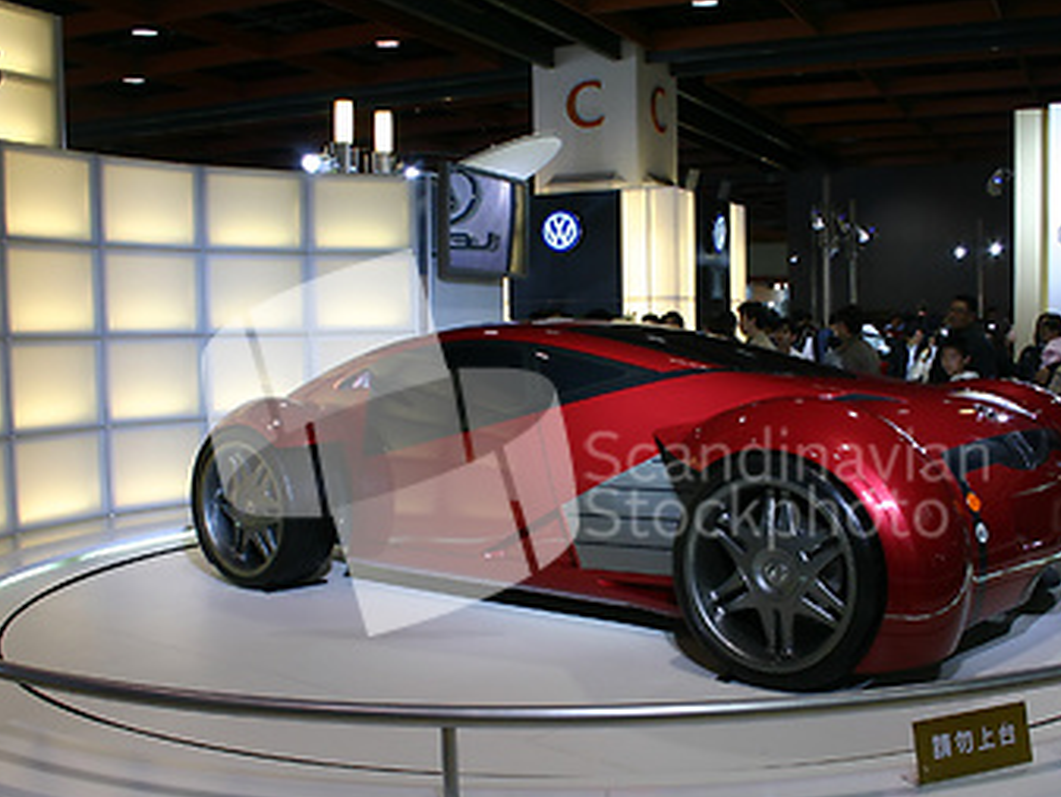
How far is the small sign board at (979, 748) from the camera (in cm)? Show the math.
Opposite edges: (914, 754), (1030, 731)
True size ≈ 24.9 cm
Size in pixels = √((1030 - 914)² + (754 - 731)²) = 118 px
Focal length ≈ 1280 px
Distance from the camera = focal length · true size / size in pixels = 1280 · 24.9 / 118 = 270.1 cm
